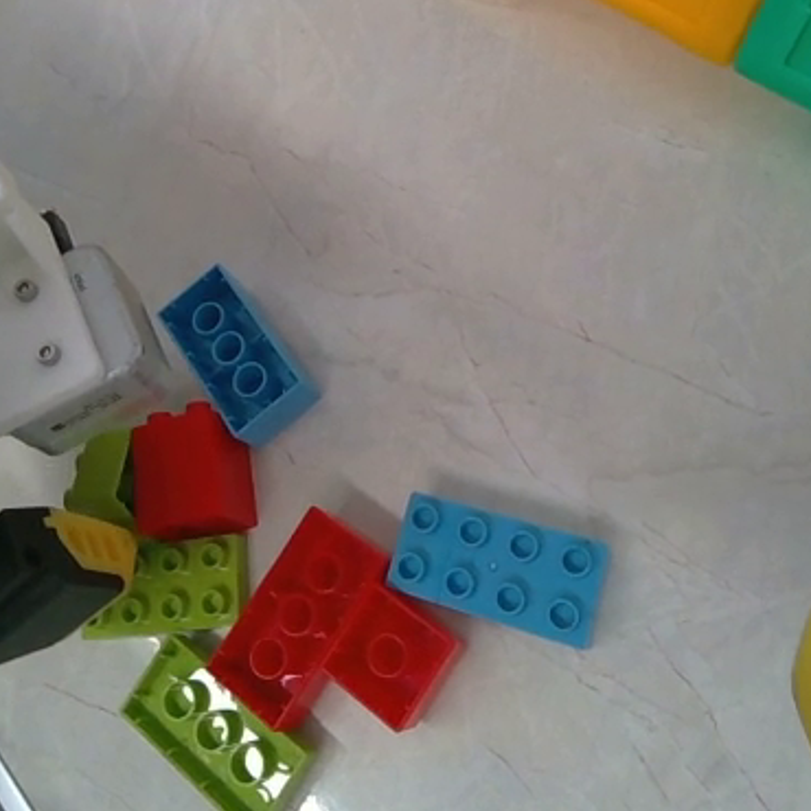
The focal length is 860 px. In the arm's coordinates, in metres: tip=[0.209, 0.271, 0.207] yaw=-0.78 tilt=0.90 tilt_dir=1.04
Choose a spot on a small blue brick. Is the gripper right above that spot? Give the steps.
Small blue brick: pixel (520, 575)
Spot straight below the gripper: (550, 676)
Error right in the image: about -0.005 m
Error up in the image: about 0.029 m
Image right, in the arm's axes = (cos(yaw), sin(yaw)) = (cos(-0.78), sin(-0.78)) = (0.711, -0.703)
Image up, in the arm's axes = (-sin(yaw), cos(yaw)) = (0.703, 0.711)
Move = error right * image right + error up * image up = -0.005 * (0.711, -0.703) + 0.029 * (0.703, 0.711) = (0.017, 0.024) m
Target = tip + move = (0.209, 0.271) + (0.017, 0.024) = (0.226, 0.295) m
Length of the move = sqrt(0.017^2 + 0.024^2) = 0.029 m
Lined up (within 0.02 m)? 0.029 >= 0.02, so no
